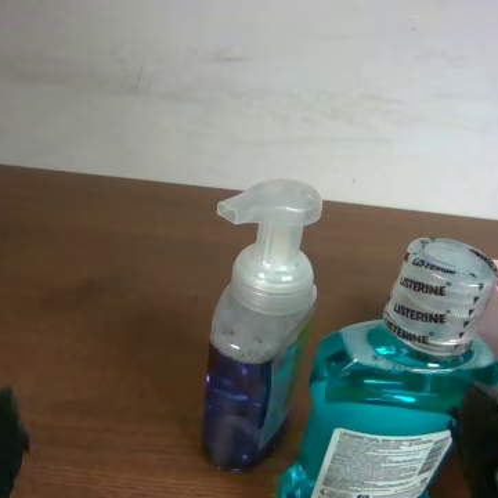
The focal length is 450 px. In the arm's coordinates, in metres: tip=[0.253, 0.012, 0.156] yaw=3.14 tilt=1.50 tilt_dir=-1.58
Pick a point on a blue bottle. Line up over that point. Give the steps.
Blue bottle: at (267, 298)
Where the gripper would land: below the image
Offset right in the image ≈ 0.018 m
Offset up in the image ≈ 0.109 m
Image right, in the arm's axes = (cos(yaw), sin(yaw)) = (cos(3.14), sin(3.14)) = (-1.000, 0.002)
Image up, in the arm's axes = (-sin(yaw), cos(yaw)) = (-0.002, -1.000)
Move = offset right × image right + offset up × image up = 0.018 × (-1.000, 0.002) + 0.109 × (-0.002, -1.000) = (-0.018, -0.109) m
Goal = tip + move = (0.253, 0.012) + (-0.018, -0.109) = (0.235, -0.097) m
Length of the move = √((-0.018)² + (-0.109)²) = 0.110 m
Lined up before moving (within 0.02 m)? 0.110 ≥ 0.02, so no
